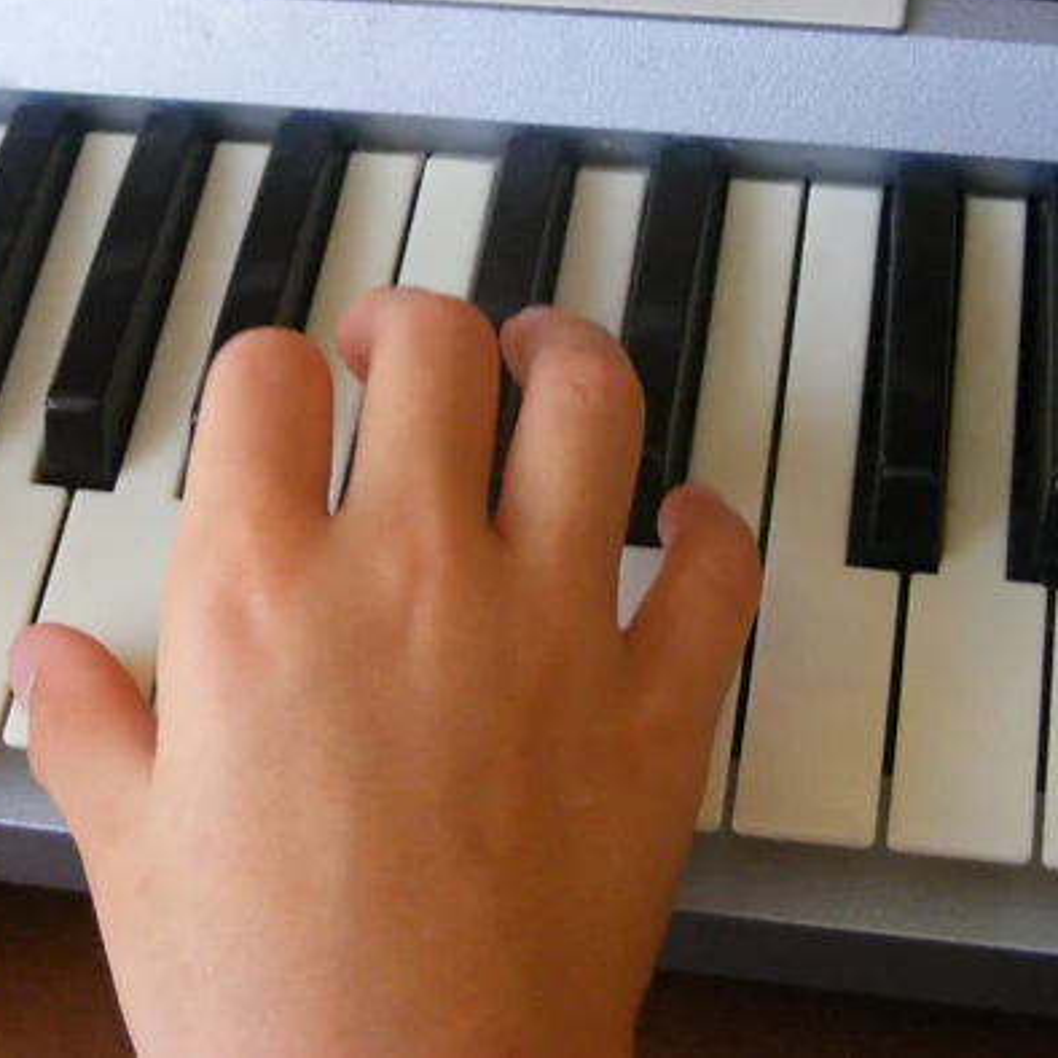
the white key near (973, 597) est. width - 0.022 meters
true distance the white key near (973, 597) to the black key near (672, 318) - 0.077 meters
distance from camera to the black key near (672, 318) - 0.562 meters
